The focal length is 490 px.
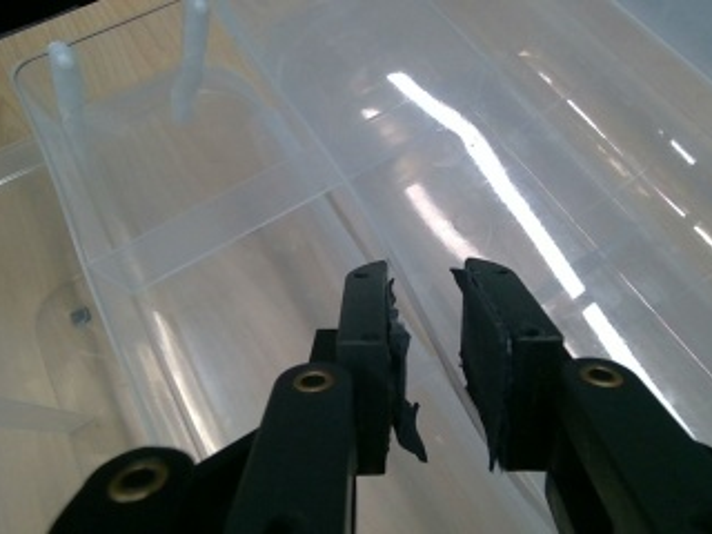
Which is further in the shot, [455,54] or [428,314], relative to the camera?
[455,54]

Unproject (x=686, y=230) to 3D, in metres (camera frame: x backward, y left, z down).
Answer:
(-0.303, -0.218, -0.024)

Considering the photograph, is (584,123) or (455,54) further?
(455,54)

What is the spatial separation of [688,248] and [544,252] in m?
0.09

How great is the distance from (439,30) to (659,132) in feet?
0.63

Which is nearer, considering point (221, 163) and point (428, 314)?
point (428, 314)

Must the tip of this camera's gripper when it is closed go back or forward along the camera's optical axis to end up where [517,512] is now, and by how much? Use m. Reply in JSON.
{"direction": "forward", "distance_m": 0.135}

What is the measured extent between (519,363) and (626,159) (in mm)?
320

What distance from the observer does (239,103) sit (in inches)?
14.97

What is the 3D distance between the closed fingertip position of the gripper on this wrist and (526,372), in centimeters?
4.1

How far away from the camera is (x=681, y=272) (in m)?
0.29

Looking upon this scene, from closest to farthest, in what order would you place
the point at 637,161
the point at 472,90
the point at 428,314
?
the point at 428,314, the point at 637,161, the point at 472,90

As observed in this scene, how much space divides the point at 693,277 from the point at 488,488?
185mm

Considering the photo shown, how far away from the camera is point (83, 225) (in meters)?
0.34

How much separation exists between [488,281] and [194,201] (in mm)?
293

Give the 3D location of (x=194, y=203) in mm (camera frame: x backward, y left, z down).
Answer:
(-344, 112, -44)

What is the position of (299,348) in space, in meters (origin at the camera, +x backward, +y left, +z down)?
(-0.294, 0.034, 0.049)

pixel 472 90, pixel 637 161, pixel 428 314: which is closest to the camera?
pixel 428 314

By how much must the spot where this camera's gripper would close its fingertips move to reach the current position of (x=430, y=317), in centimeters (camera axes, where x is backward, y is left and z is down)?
(-18.3, -3.0, 2.4)

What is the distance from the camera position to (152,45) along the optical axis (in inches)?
16.35

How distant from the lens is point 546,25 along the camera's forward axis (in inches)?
15.35

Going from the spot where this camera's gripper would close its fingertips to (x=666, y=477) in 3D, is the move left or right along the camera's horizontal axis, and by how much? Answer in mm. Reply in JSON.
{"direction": "right", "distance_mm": 17}

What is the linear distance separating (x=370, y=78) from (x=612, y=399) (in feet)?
1.18

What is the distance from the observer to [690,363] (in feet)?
0.88

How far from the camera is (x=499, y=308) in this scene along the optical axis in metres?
0.08

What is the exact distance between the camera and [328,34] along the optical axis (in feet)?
1.33

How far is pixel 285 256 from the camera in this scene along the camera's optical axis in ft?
1.05
